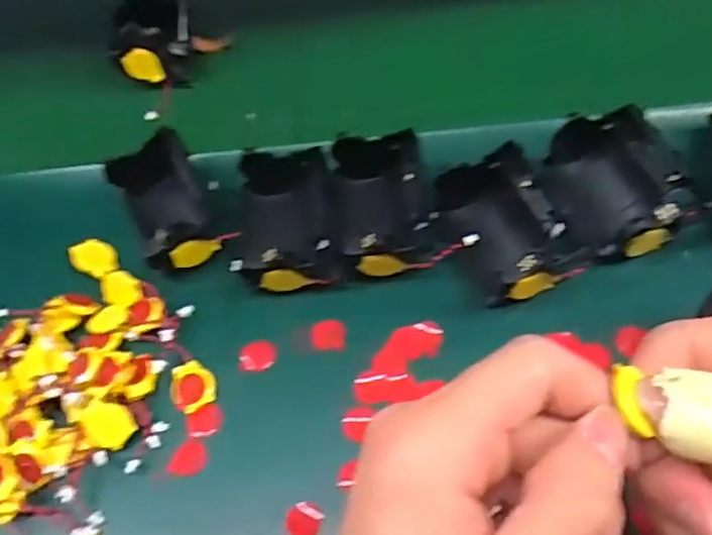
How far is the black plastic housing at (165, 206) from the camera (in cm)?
35.1
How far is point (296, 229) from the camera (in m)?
0.33
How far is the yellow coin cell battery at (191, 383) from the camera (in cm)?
32.2
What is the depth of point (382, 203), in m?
0.32
